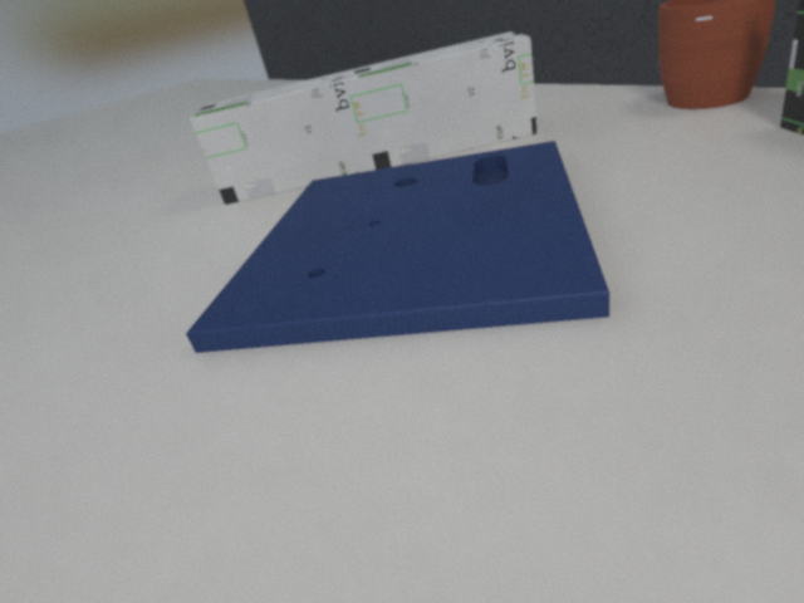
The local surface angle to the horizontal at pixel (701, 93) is 76 degrees.
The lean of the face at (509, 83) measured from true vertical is 0 degrees.
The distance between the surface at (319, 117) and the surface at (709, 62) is 259 millimetres.
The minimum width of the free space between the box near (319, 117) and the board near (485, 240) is 23 millimetres.
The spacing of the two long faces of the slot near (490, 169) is 20 millimetres.
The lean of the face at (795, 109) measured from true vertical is 0 degrees.
